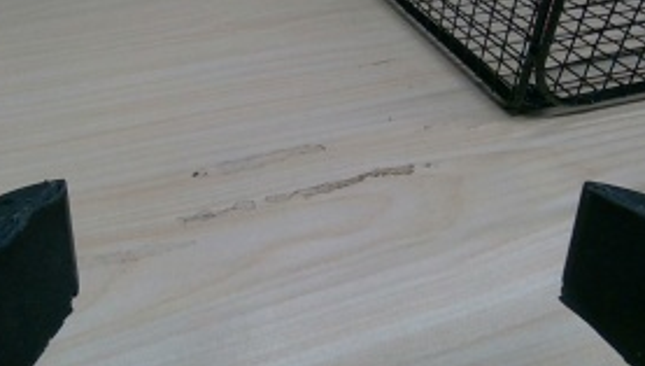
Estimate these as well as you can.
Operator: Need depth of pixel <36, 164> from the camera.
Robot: 21.2cm
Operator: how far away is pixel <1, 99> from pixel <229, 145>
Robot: 13.6cm
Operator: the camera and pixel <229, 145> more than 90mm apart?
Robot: Yes
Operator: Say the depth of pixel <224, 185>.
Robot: 20.2cm
